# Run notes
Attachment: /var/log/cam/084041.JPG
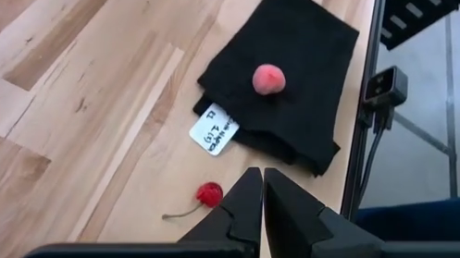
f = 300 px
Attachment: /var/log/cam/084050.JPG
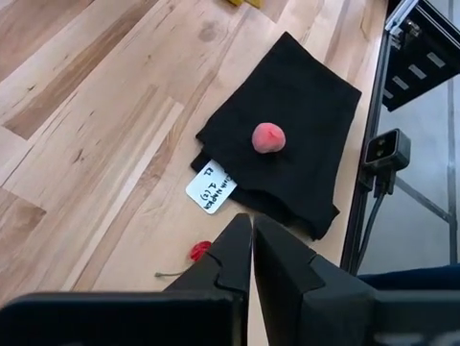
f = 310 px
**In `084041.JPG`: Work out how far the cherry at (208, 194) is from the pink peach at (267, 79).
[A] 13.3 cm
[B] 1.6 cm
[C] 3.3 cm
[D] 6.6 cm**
[A] 13.3 cm

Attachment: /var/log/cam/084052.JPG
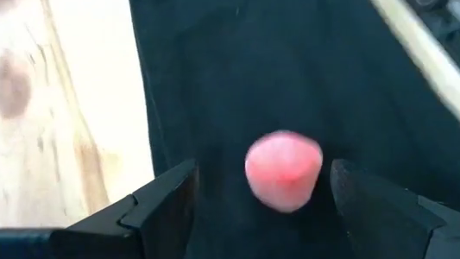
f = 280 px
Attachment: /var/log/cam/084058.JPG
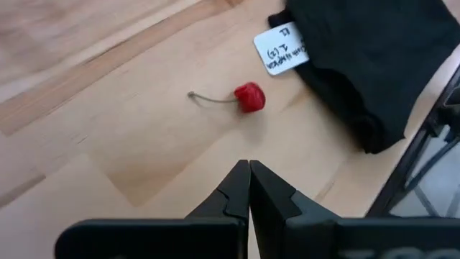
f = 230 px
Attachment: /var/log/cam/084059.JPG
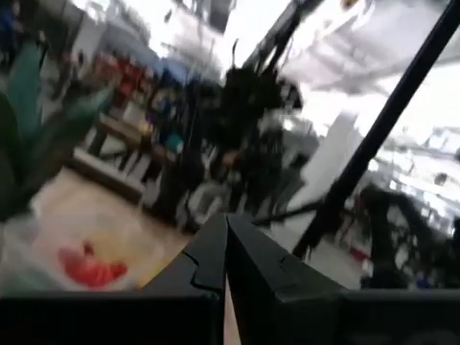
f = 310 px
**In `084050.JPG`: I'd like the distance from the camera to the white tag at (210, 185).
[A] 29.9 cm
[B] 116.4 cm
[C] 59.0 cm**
[A] 29.9 cm

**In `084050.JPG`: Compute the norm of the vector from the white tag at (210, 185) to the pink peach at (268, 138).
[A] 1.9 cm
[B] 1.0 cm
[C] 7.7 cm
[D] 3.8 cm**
[C] 7.7 cm

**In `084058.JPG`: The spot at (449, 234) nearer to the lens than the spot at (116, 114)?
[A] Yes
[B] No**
[A] Yes

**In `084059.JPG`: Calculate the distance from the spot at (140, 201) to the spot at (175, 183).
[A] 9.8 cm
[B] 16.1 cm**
[A] 9.8 cm

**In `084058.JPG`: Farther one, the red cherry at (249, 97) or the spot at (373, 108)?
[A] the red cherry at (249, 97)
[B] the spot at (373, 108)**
[B] the spot at (373, 108)

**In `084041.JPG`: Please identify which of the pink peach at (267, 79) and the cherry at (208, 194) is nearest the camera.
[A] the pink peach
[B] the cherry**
[B] the cherry

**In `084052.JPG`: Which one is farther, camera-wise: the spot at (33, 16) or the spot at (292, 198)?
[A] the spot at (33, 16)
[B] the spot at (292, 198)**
[A] the spot at (33, 16)

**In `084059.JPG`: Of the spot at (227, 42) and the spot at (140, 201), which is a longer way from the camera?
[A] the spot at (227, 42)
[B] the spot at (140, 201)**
[A] the spot at (227, 42)

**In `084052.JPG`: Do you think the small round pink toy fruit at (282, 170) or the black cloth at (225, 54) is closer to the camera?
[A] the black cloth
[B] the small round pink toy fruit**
[B] the small round pink toy fruit

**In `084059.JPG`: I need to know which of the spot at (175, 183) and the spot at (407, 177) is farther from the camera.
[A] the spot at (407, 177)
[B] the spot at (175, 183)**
[A] the spot at (407, 177)

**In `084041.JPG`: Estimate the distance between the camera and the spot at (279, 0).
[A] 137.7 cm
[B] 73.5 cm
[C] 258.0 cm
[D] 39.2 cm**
[D] 39.2 cm

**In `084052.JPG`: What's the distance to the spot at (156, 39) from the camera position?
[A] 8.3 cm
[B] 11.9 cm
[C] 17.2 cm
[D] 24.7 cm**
[C] 17.2 cm

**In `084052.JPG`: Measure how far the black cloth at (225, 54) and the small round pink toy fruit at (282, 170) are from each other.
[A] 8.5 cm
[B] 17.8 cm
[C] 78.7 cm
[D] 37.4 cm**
[A] 8.5 cm

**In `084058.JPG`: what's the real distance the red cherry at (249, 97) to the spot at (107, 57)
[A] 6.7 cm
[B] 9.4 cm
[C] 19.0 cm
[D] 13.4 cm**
[B] 9.4 cm

